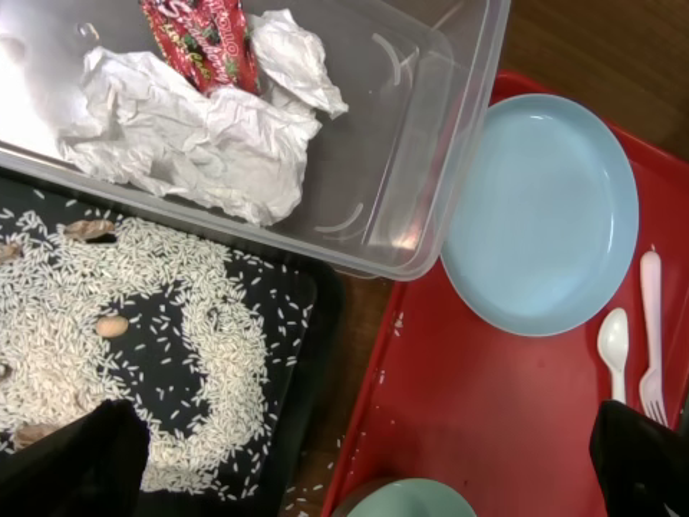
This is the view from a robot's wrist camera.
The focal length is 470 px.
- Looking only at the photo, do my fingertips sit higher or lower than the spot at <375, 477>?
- Higher.
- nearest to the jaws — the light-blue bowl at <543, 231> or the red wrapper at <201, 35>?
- The red wrapper.
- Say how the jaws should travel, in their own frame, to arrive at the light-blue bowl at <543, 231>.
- Right 140 mm, down 73 mm and forward 278 mm.
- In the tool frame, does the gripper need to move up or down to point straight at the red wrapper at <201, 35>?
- Up.
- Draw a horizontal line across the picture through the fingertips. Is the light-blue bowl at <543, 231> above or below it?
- Above.
